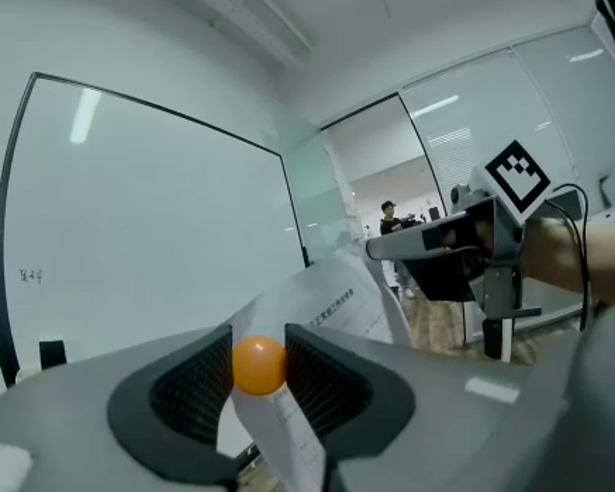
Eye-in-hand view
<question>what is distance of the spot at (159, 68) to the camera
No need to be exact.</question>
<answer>The depth is 0.81 metres.</answer>
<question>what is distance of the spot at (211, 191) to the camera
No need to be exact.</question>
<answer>The depth is 0.69 metres.</answer>
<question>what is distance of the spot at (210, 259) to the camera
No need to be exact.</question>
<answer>The depth is 0.64 metres.</answer>
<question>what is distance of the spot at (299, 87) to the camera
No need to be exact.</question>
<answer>The depth is 2.17 metres.</answer>
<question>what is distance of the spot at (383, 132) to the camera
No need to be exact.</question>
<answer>The depth is 2.67 metres.</answer>
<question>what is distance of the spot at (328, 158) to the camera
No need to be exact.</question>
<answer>The depth is 2.15 metres.</answer>
